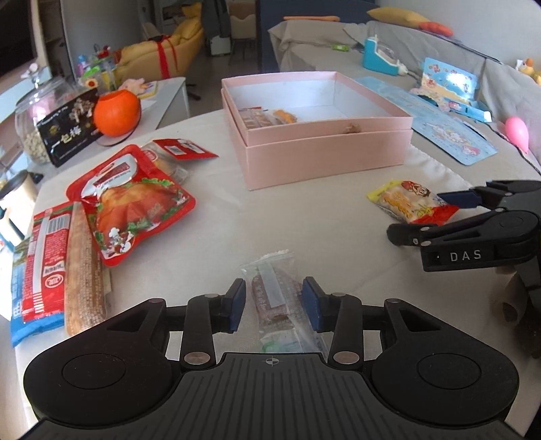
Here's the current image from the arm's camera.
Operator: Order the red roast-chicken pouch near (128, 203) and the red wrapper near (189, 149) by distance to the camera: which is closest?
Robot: the red roast-chicken pouch
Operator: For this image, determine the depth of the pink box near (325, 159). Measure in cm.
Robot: approx. 25.3 cm
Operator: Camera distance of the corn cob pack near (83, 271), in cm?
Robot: approx. 15.5 cm
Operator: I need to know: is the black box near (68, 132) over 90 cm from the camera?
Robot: no
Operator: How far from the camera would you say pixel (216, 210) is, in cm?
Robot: approx. 23.7 cm
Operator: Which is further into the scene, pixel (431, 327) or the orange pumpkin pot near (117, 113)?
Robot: the orange pumpkin pot near (117, 113)
